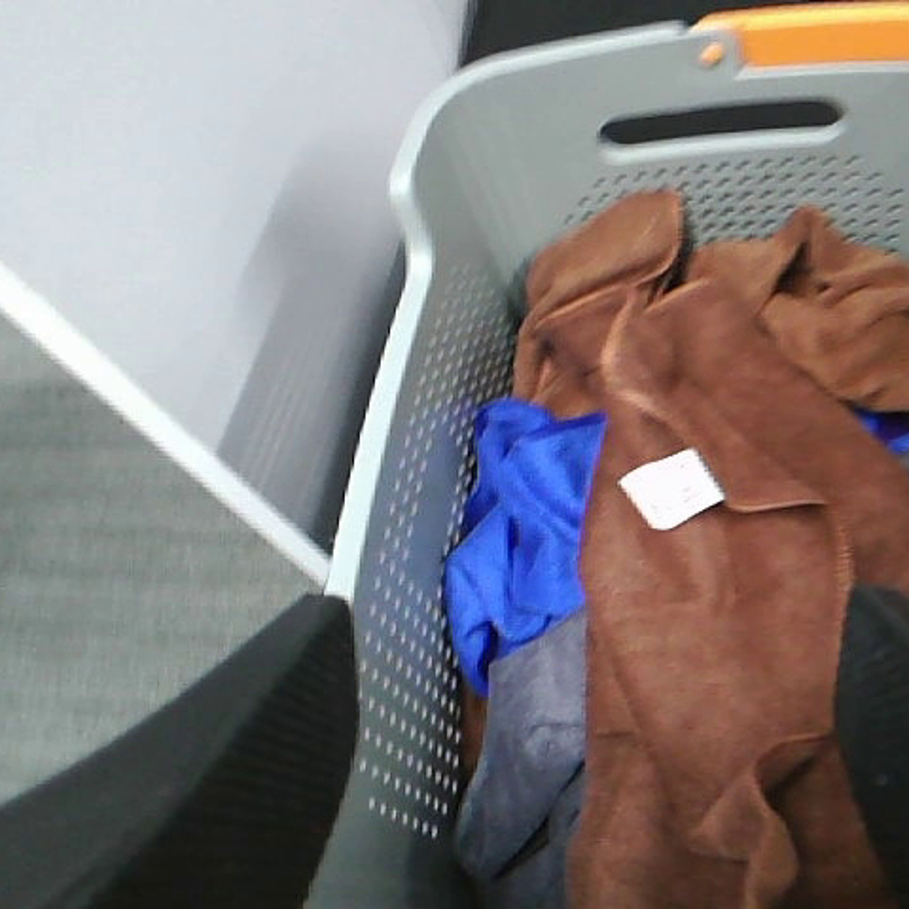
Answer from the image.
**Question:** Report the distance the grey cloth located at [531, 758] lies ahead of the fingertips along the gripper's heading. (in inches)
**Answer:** 7.6

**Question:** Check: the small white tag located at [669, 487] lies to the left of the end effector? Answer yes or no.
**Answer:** No.

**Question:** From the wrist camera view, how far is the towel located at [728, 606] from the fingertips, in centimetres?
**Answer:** 24.6

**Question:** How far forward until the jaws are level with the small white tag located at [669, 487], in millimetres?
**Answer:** 234

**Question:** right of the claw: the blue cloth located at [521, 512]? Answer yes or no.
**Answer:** No.

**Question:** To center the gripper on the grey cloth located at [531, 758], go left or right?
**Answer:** left

